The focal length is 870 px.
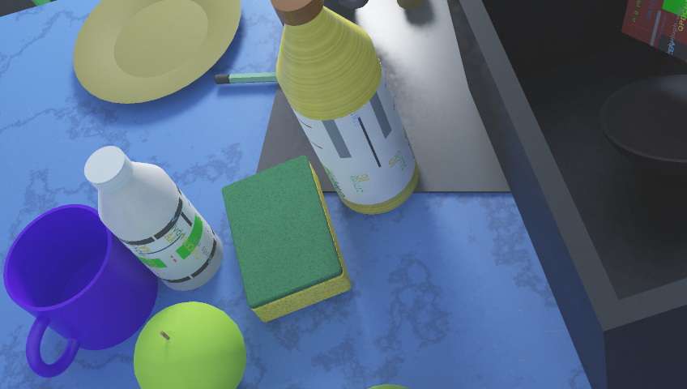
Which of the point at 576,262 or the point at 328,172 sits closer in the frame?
the point at 576,262

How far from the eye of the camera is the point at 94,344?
0.681m

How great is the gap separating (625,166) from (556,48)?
11.1cm

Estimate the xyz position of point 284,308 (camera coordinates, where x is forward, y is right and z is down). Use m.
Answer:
(0.647, -0.043, 0.084)

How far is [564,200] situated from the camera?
17.78 inches

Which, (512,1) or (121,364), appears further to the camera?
(121,364)

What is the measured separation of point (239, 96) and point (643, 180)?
357mm

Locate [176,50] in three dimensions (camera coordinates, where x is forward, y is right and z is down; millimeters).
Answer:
(837, -160, -138)

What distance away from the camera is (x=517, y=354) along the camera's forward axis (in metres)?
0.595

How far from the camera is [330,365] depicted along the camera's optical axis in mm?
629

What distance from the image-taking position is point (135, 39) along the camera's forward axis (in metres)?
0.861

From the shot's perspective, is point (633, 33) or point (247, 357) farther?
point (247, 357)

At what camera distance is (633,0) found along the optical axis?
1.948 ft

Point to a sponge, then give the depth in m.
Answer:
[284,239], 0.654 m

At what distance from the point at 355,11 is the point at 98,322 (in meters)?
0.358

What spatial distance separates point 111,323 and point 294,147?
0.207m

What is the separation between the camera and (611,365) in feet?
1.473

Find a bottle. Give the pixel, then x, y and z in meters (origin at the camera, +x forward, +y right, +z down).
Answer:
[154, 220], at (0.615, -0.133, 0.018)

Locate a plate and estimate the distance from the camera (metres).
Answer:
[151,45], 0.850 metres

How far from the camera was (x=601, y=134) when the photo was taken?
660 millimetres
